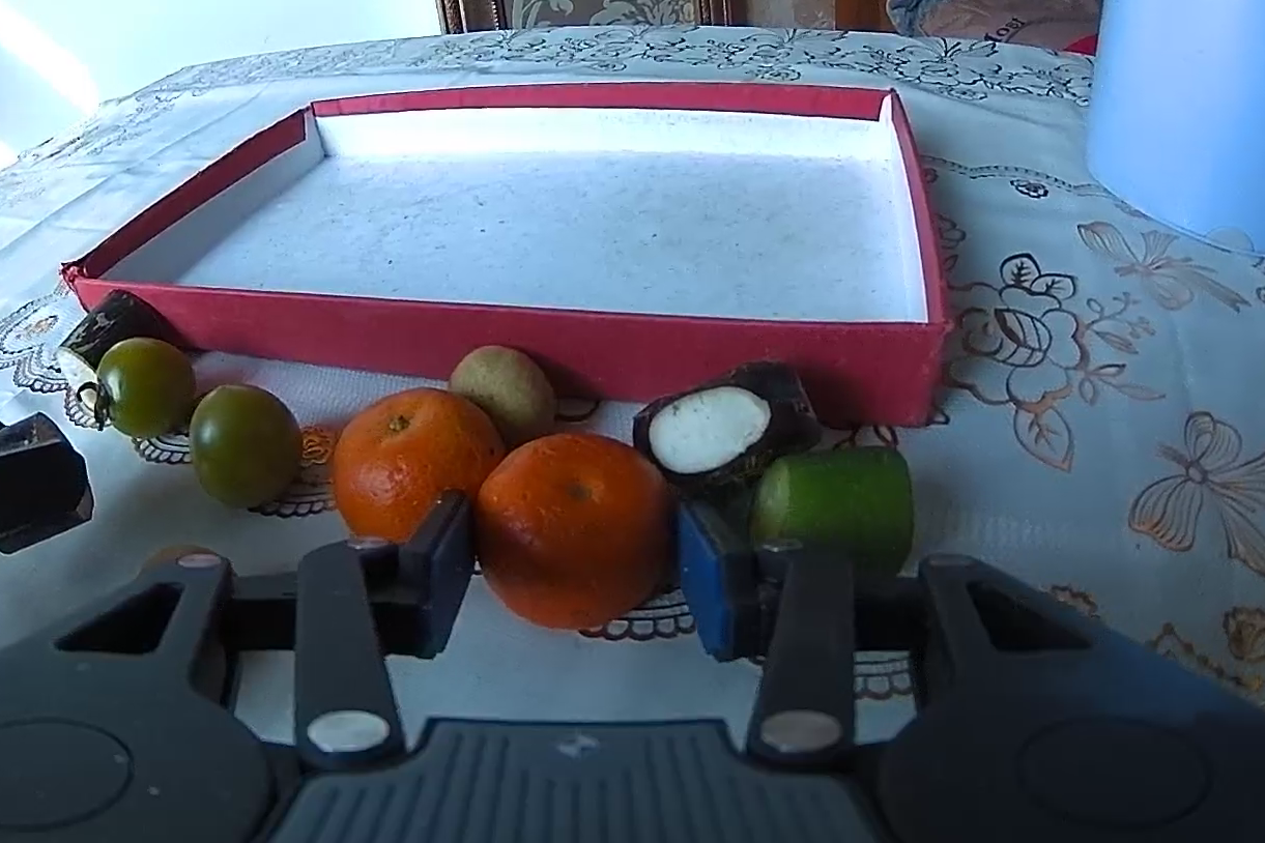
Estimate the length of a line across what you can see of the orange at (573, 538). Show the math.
Actual span ≈ 4.0 cm
Opposite edges: (573, 433), (573, 629)
Apparent span = 629 - 433 = 196 px
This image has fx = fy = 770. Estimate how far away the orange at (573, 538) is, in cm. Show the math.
Depth = focal length * actual span / apparent span = 770 * 4.0 / 196 = 15.7 cm
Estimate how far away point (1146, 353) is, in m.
0.199
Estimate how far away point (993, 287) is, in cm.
24.3
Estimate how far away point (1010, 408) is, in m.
0.193
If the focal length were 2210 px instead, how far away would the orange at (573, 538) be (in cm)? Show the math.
Depth = focal length * actual span / apparent span = 2210 * 4.0 / 196 = 45.1 cm
